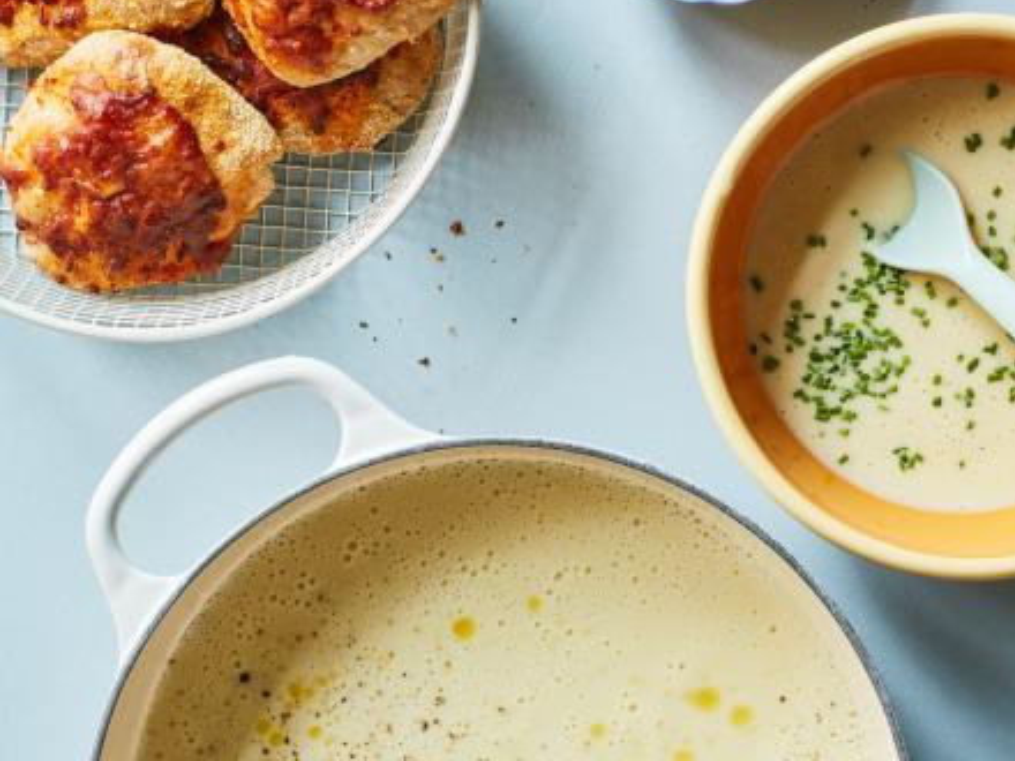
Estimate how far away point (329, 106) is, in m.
0.56
